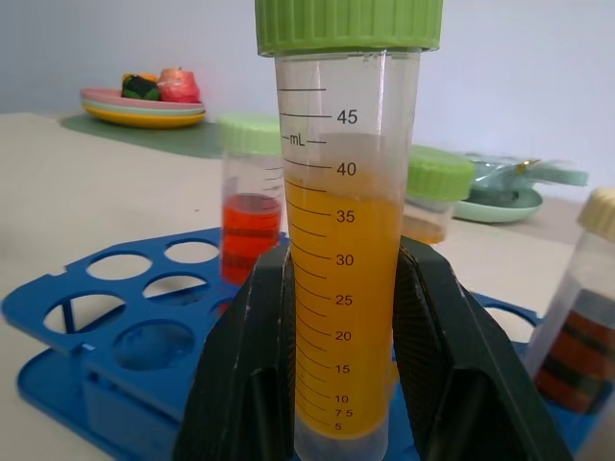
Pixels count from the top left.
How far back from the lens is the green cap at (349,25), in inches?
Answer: 2.4 in
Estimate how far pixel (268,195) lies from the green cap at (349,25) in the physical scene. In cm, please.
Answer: 11.0 cm
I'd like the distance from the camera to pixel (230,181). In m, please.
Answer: 0.169 m
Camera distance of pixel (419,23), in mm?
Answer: 64 mm
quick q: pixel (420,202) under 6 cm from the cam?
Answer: no
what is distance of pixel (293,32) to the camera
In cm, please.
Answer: 6.4 cm
